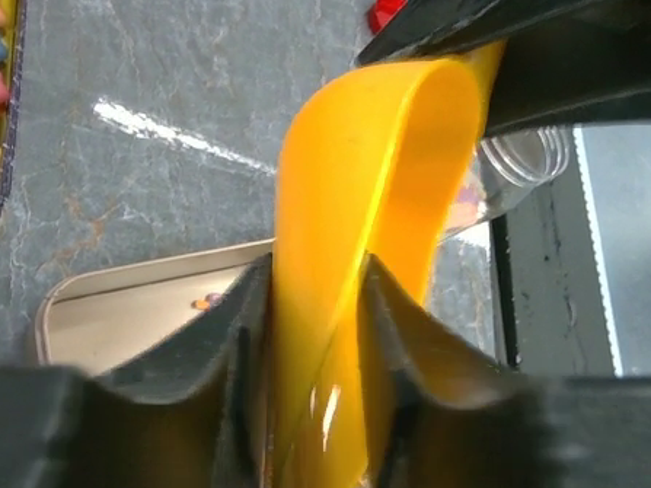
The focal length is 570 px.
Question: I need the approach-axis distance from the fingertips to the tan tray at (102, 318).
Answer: 2.2 in

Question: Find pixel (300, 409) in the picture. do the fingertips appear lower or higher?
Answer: higher

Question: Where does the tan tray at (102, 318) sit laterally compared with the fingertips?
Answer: left: 4.3 in

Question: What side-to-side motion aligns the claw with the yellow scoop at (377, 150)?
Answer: right: 0.5 in

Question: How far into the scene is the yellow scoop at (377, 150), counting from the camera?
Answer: 4.7 in

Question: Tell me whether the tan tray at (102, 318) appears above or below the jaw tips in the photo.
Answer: below

